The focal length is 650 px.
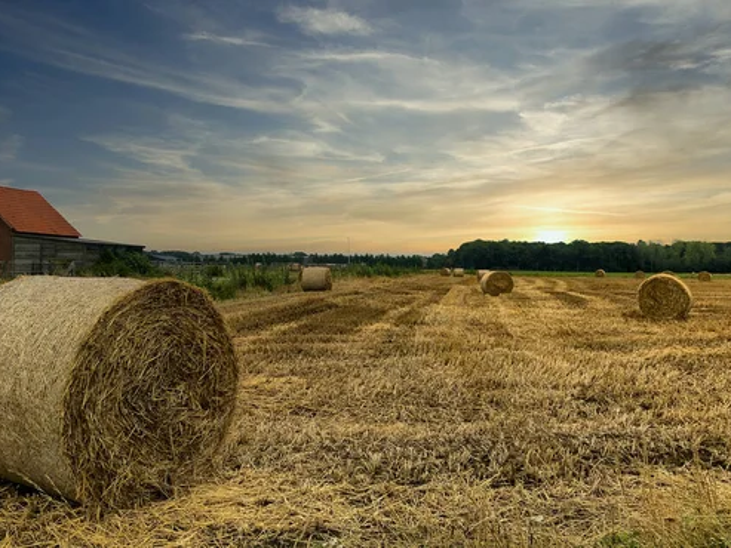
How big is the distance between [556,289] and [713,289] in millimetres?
10118

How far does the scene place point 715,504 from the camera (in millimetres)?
4500

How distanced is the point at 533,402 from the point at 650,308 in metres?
13.0

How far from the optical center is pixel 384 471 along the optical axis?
18.5ft

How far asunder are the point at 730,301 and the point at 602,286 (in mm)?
14615

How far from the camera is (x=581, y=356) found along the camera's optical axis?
11.6m

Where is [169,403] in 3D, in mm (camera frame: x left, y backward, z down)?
(1762, -5837, 1169)

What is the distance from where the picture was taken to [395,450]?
20.1ft

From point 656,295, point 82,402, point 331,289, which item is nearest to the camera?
point 82,402

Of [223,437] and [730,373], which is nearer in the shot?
[223,437]

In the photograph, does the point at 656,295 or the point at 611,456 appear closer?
the point at 611,456

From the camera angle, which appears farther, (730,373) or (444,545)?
(730,373)

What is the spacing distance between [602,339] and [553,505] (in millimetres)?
9753

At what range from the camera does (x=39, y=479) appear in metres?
5.10

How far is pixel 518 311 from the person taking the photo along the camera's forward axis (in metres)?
21.0

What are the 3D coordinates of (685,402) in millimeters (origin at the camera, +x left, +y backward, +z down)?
(-4087, -8330, 1638)

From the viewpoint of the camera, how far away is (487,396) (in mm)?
8482

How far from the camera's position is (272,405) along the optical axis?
8.02 metres

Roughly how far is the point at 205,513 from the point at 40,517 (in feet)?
3.90

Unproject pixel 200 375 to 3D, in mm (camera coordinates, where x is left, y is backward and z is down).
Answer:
(1564, -6163, 966)

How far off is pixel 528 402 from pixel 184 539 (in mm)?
5035

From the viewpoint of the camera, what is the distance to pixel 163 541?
4.43 m

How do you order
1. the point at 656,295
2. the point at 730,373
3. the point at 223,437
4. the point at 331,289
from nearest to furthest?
1. the point at 223,437
2. the point at 730,373
3. the point at 656,295
4. the point at 331,289
